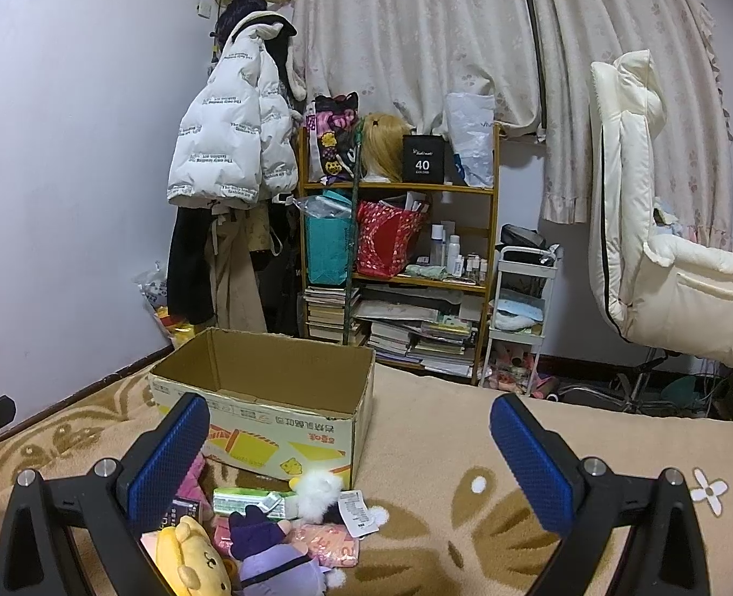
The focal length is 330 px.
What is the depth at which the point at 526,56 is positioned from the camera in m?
0.896

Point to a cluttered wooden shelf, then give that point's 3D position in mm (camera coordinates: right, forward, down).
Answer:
(450, 283), at (287, 1110, -49)

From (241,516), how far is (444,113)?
48.53 inches

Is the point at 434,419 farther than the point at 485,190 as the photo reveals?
No

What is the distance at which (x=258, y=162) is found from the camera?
948 millimetres

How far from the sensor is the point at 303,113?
1.213 m

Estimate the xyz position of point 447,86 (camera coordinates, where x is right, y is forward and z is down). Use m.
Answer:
(0.310, 1.038, -0.786)

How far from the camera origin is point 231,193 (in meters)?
0.906

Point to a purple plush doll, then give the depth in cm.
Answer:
[275,573], 18.6 cm

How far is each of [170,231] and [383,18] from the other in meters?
1.307

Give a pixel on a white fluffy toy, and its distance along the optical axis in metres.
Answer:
[318,488], 0.285 metres

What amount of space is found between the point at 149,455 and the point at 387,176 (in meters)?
1.178

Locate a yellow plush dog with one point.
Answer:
(194, 568)

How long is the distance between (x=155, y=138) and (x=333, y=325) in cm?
110.0

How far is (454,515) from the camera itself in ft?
0.958

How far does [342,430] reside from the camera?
0.288m

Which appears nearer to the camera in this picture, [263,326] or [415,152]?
[415,152]

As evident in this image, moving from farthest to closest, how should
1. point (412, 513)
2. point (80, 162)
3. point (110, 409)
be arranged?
point (80, 162) → point (110, 409) → point (412, 513)

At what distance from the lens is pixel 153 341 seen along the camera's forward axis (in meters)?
1.255

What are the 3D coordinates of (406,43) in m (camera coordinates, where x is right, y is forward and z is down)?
(0.175, 1.052, -1.023)

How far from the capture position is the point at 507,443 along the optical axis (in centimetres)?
9.1

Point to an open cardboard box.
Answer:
[264,399]
